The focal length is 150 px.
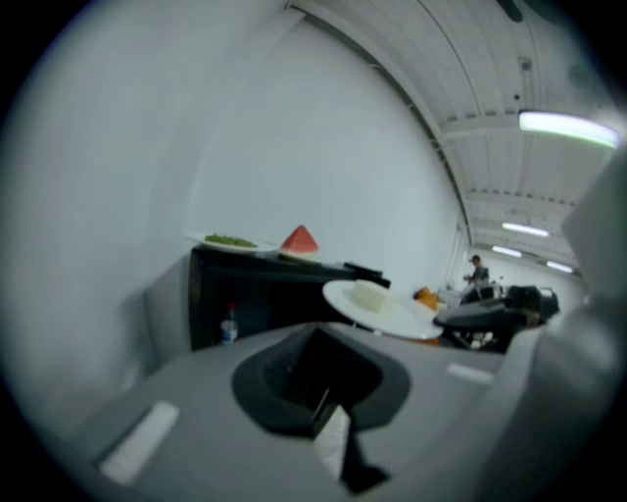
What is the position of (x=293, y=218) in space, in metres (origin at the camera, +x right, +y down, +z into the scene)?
(-0.098, -0.151, 0.659)

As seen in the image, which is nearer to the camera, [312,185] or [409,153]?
[312,185]

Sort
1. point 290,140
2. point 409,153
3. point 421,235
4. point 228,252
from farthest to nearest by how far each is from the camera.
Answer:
point 421,235 > point 409,153 > point 290,140 > point 228,252

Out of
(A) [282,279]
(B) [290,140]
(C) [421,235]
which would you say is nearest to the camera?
(A) [282,279]

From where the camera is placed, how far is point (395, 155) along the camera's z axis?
3.167 ft

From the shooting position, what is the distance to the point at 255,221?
1.883ft

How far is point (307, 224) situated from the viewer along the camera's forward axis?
0.702m

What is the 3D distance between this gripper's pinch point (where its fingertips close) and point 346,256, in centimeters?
78.5

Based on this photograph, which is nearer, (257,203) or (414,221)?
(257,203)

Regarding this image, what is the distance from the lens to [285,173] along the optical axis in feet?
1.960

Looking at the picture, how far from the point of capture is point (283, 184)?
23.79 inches

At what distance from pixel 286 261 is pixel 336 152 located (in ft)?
2.396

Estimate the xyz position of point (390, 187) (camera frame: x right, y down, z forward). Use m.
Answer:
(0.564, -0.476, 0.986)

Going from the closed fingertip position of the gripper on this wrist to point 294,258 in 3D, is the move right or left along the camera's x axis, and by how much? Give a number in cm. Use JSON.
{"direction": "left", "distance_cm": 4.7}

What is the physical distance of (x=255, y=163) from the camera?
0.523 meters

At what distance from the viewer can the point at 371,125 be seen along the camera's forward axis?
0.796m

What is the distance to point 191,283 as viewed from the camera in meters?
0.166

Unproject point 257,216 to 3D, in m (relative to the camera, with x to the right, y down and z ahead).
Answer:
(-0.237, -0.144, 0.575)

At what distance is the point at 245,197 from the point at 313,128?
484 mm

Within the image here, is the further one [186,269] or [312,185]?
[312,185]

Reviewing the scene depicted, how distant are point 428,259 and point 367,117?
1.768 m

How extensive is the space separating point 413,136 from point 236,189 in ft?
5.531

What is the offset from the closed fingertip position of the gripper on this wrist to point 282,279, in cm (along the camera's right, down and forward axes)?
(-6.2, -0.6, 13.0)

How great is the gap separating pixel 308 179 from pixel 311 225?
217 mm

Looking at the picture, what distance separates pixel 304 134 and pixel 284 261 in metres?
0.672

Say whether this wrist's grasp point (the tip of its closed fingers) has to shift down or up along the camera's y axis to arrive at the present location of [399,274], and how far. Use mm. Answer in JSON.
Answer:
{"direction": "down", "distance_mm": 163}

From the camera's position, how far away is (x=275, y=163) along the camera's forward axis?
1.857 ft
